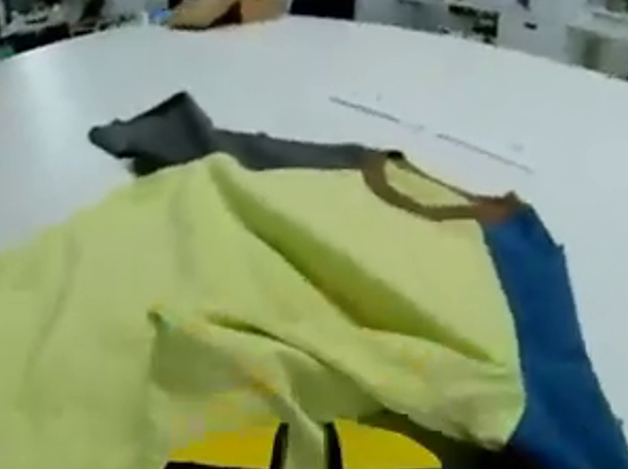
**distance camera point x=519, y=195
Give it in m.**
0.340 m

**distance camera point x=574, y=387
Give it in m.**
0.168 m

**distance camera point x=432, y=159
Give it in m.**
0.398 m

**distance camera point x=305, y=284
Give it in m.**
0.249 m

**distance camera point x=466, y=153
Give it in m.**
0.409 m

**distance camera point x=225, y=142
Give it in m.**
0.426 m

